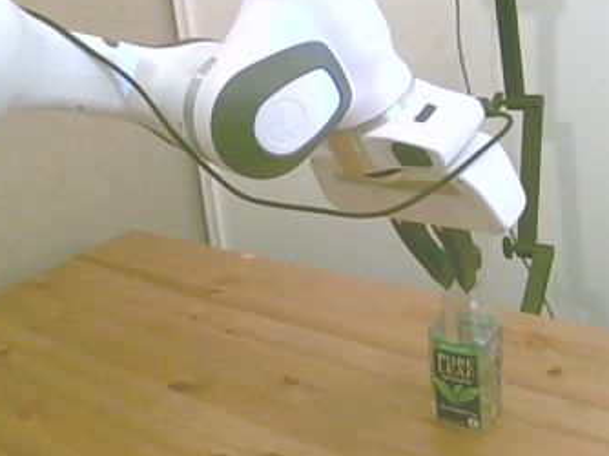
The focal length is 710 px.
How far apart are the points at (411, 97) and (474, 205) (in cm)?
9.5
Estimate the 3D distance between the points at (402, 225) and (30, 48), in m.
0.359
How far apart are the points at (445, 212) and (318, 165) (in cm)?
13.1
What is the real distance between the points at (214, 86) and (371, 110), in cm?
12.6
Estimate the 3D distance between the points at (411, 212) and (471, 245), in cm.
6.3
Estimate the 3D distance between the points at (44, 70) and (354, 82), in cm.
22.4
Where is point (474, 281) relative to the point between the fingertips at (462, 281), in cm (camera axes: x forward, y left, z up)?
-2.6, -0.3, 0.5
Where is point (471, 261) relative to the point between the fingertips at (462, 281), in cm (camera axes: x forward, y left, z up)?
-3.7, 0.4, 2.4
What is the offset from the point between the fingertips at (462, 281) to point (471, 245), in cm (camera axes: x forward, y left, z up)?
-4.3, 0.5, 3.9
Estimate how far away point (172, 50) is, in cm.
58.1
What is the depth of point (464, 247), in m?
0.612
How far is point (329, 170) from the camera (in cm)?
65.4
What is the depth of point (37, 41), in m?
0.494
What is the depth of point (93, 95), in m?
0.549
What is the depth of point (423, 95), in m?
0.552
